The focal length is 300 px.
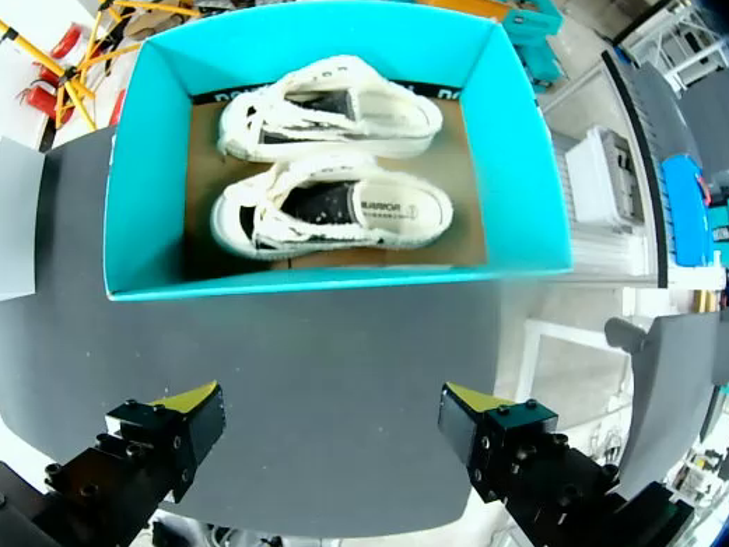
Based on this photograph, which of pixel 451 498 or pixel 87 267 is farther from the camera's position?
pixel 451 498

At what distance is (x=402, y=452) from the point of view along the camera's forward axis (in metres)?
0.352

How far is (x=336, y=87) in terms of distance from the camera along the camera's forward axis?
0.291 m

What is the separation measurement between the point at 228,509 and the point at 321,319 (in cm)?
35.5

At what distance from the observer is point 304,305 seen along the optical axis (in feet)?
1.129

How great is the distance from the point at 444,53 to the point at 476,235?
0.778ft

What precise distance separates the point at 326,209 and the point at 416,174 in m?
0.149

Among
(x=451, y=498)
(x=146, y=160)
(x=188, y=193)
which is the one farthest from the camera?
(x=451, y=498)

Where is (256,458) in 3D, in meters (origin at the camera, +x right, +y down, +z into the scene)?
(-0.143, 0.254, 0.329)

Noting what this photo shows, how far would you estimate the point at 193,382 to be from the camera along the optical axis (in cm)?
32.4

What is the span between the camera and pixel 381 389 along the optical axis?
35.1cm

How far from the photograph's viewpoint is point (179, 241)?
0.307 metres

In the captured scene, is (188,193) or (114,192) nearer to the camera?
(114,192)

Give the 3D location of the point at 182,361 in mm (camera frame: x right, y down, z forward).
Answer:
(-237, 115, 323)

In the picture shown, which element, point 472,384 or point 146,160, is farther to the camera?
point 472,384

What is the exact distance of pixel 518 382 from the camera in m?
1.070

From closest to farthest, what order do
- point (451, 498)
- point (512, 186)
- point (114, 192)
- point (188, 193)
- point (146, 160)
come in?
point (114, 192), point (146, 160), point (512, 186), point (188, 193), point (451, 498)

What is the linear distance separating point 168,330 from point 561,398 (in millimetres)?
1567

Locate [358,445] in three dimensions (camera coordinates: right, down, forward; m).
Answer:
(-0.003, 0.228, 0.346)

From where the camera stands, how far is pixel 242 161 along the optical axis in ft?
1.092

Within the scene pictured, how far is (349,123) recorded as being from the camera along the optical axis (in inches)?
9.85

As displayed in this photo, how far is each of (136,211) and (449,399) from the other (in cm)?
29.4

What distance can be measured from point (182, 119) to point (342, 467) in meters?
0.519
